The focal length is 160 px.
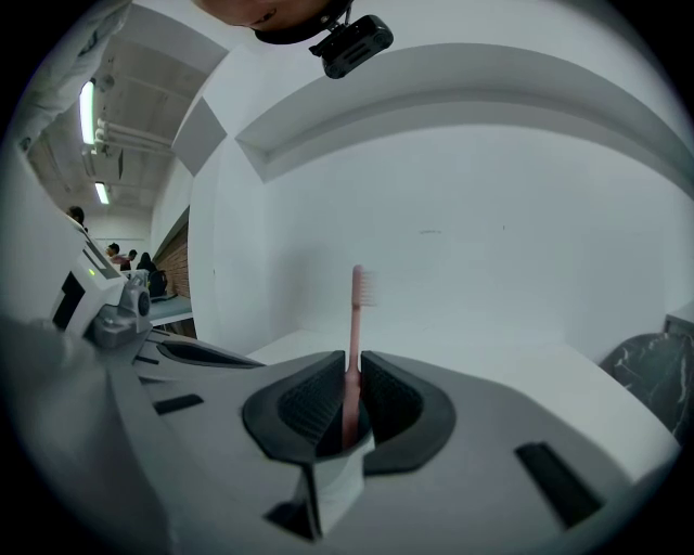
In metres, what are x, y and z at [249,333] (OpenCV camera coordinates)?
(-0.380, 0.226, 0.535)

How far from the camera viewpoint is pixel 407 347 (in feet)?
1.276

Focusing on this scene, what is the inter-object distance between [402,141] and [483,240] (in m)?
0.322

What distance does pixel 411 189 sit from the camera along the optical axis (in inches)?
14.32

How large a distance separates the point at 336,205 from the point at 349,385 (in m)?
0.446

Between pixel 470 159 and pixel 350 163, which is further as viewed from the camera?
pixel 350 163

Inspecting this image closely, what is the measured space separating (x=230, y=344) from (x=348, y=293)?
0.453 metres

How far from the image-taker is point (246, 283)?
53.3 centimetres

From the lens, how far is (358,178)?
416 millimetres

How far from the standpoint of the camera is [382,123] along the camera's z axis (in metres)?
0.368

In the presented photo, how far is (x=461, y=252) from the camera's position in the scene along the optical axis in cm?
33.2

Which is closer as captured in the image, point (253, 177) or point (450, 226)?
point (450, 226)

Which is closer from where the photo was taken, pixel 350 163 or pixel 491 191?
pixel 491 191

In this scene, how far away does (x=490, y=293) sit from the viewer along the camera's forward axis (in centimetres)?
31.0

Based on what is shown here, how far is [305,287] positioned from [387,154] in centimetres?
46.4

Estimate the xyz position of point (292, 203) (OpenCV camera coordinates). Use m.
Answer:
(-0.203, -0.239, 0.517)

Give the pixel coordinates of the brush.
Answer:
(355,324)

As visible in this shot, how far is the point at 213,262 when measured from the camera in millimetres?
427
